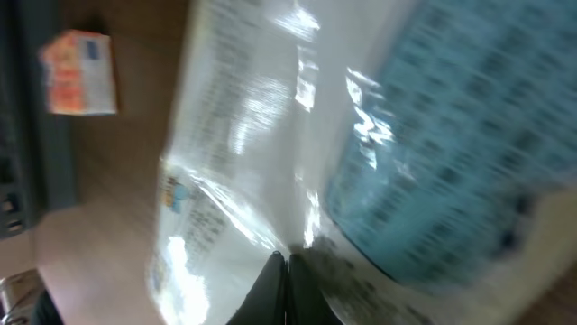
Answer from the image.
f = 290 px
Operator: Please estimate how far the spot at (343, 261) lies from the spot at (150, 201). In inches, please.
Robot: 6 inches
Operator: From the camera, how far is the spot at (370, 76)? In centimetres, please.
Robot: 9 centimetres
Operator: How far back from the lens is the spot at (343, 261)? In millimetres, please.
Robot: 99 millimetres
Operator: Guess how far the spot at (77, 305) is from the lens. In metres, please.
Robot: 0.42 metres
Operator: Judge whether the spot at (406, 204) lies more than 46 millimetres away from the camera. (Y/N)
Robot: Y
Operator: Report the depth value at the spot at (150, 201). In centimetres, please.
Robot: 20 centimetres
